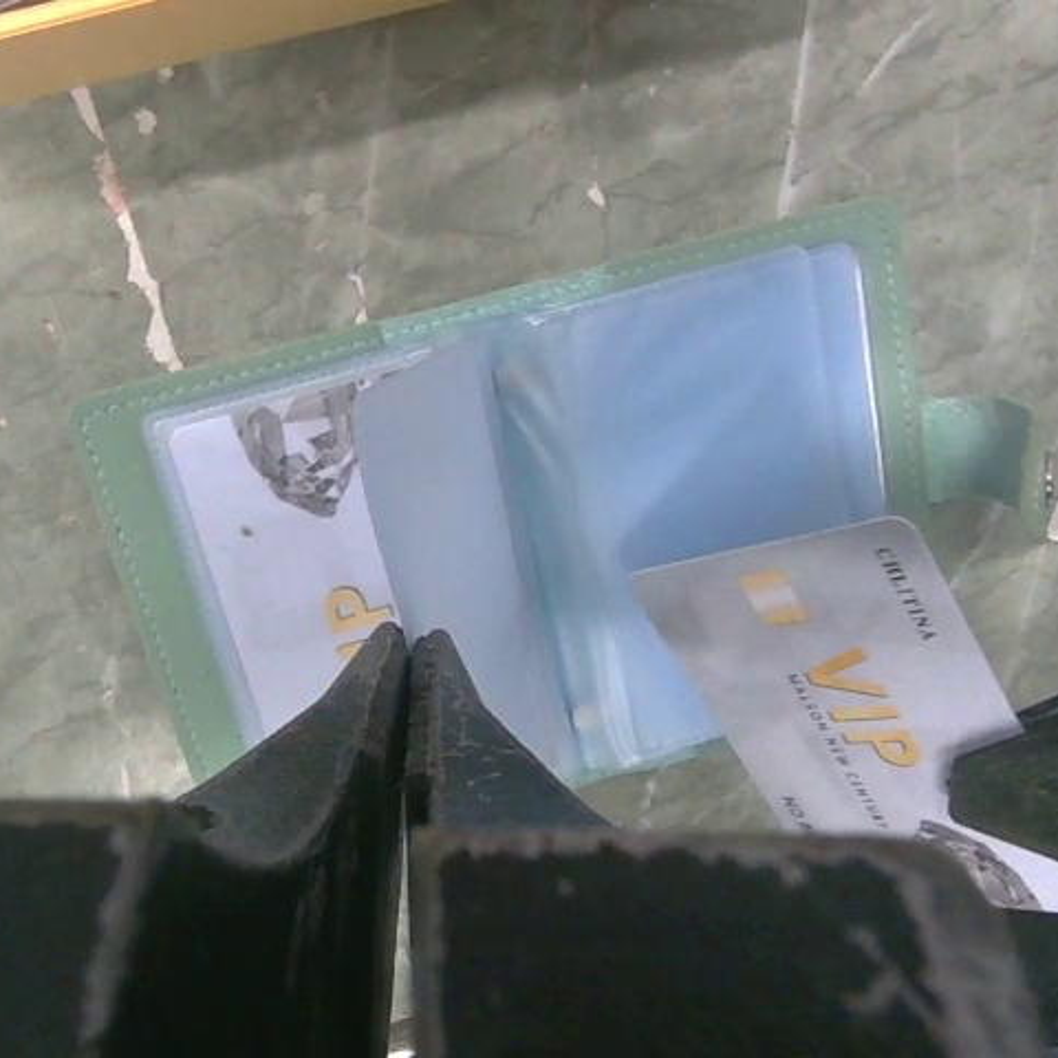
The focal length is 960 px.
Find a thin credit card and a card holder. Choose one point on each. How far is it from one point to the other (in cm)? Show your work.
Thin credit card: at (816, 633), depth ≈ 15.7 cm
Card holder: at (258, 578), depth ≈ 18.6 cm
Difference in the image plane ≈ 9.8 cm
Depth difference = 18.6 - 15.7 = 2.9 cm
Straight-line distance = sqrt(difference in the image plane^2 + depth difference^2) = sqrt(9.8^2 + 2.9^2) = 10.2 cm
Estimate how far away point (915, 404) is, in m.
0.194
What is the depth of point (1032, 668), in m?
0.213
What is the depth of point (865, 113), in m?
0.179
